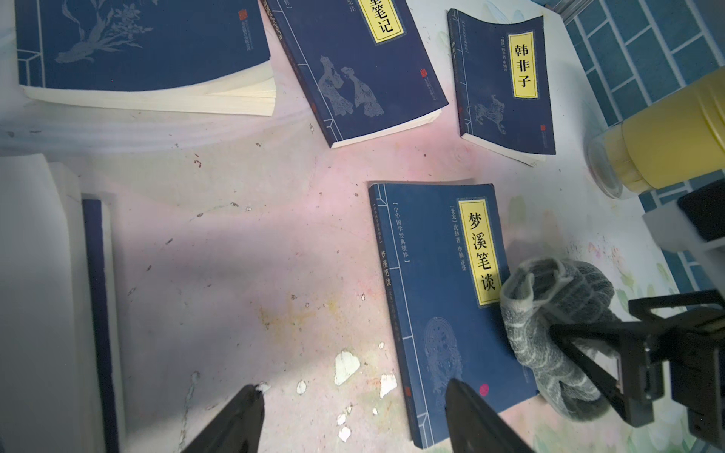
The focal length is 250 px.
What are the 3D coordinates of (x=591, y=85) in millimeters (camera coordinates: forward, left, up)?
(533, -498, 308)

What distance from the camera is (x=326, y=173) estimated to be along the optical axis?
201 mm

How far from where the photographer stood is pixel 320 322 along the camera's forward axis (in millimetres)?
172

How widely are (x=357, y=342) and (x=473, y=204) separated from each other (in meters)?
0.161

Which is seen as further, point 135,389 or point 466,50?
point 466,50

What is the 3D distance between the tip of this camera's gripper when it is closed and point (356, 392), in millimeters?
87

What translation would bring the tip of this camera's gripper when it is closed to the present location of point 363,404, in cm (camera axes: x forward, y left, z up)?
(7.6, -0.6, -5.1)

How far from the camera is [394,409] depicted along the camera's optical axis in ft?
0.587

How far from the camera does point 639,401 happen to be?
156 millimetres

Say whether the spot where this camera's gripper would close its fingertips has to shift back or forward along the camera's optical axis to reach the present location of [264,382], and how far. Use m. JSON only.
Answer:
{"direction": "forward", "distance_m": 0.055}

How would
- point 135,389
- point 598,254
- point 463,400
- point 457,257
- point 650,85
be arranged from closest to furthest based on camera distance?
point 463,400, point 135,389, point 457,257, point 598,254, point 650,85

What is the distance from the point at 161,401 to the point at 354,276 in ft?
0.416

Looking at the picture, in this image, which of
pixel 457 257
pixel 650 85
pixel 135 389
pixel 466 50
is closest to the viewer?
pixel 135 389

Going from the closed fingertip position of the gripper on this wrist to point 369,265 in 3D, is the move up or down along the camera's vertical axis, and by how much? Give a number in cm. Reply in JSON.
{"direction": "up", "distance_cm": 3.3}

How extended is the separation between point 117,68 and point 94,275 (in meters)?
0.111

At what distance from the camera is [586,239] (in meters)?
0.345

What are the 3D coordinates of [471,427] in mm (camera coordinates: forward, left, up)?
(73, -34, -49)

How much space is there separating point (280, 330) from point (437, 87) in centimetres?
24.3

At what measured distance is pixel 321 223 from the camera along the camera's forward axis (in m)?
0.189

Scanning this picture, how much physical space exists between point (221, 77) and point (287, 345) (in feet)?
0.521

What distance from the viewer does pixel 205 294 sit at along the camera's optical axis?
149 mm

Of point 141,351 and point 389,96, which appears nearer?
point 141,351

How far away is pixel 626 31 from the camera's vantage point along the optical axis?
0.480m

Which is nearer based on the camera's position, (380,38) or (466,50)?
(380,38)

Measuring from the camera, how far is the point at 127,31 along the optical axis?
0.151 m

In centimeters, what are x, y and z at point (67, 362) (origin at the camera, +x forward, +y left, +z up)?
(10.1, 11.5, -4.4)

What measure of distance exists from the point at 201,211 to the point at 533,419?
0.318m
